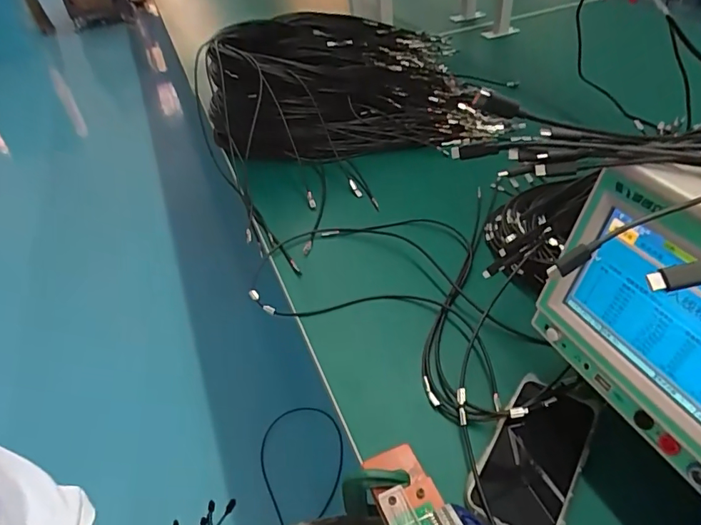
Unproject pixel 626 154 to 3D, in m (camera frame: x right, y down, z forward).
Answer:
(0.188, -0.074, 0.330)

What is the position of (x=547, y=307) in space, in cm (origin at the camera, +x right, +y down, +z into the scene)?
(17.1, 3.9, 42.3)

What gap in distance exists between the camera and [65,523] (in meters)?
0.37

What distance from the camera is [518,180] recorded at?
2.484 ft

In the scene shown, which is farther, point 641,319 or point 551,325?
point 551,325

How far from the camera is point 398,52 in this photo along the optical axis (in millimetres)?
1076

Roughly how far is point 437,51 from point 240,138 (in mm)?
561

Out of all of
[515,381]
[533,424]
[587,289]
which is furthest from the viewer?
[533,424]

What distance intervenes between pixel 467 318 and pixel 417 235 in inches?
6.50

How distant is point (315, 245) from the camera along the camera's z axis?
0.70m

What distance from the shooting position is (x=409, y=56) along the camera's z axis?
1.10 m

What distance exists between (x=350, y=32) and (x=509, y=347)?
30.05 inches

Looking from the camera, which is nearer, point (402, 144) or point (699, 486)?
point (699, 486)

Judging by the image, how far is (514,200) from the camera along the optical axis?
67.8 centimetres

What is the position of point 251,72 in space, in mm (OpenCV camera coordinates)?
(-157, -302, 782)

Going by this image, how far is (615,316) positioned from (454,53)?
3.133 ft

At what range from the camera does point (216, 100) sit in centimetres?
86.7

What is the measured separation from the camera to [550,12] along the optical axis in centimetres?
126.4

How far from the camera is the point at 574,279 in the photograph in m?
0.40

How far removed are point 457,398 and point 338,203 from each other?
15.05 inches

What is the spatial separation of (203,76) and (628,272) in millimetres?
780

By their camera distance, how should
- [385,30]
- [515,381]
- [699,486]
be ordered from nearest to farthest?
[699,486], [515,381], [385,30]

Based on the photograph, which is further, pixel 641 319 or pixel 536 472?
pixel 536 472
